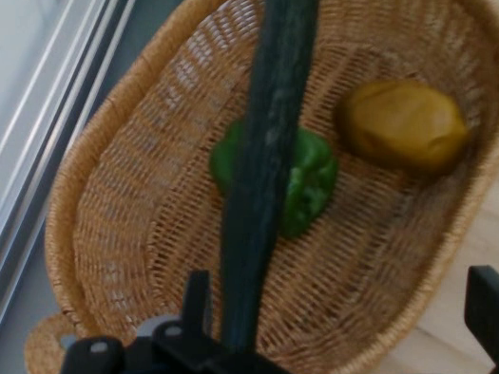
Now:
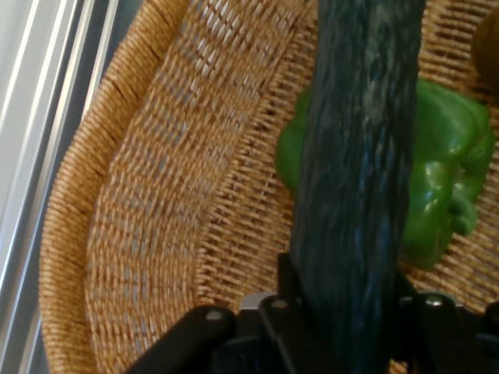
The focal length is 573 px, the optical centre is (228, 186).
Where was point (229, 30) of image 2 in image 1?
[191, 84]
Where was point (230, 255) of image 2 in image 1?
[172, 227]
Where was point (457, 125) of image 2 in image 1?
[310, 149]
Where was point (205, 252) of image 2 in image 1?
[156, 224]
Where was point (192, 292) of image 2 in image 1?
[143, 249]
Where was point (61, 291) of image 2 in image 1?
[60, 226]
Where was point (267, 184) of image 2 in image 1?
[203, 184]
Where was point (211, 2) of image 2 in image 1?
[182, 64]
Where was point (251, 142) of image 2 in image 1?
[196, 157]
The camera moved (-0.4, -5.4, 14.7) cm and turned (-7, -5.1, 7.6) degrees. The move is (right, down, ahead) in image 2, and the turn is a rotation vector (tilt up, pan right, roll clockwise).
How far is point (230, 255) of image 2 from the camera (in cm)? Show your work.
In image 1: (172, 227)
Lens distortion: small
With the camera's turn undone = (172, 227) rotated by (7, 5.1, -7.6) degrees = (224, 161)
Shift in y = 161 - 255 = -94 px
Pixels from centre = 161 - 186 = -25 px
Depth = (focal length * move down - pixels from centre * move ahead) / shift = (573 * (-5.4) - (-25) * 14.7) / (-94) = (-3094.2 - (-367.5)) / (-94) = -2726.7 / (-94) = 29.0 cm
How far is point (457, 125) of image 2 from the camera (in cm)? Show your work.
In image 1: (310, 149)
Lens distortion: small
With the camera's turn undone = (310, 149) rotated by (7, 5.1, -7.6) degrees = (354, 62)
Shift in x = 354 - 457 = -103 px
Pixels from centre = 354 - 228 = 126 px
Depth = (focal length * move right - pixels from centre * move ahead) / shift = (573 * (-0.4) - 126 * 14.7) / (-103) = (-229.2 - 1852.2) / (-103) = -2081.4 / (-103) = 20.2 cm
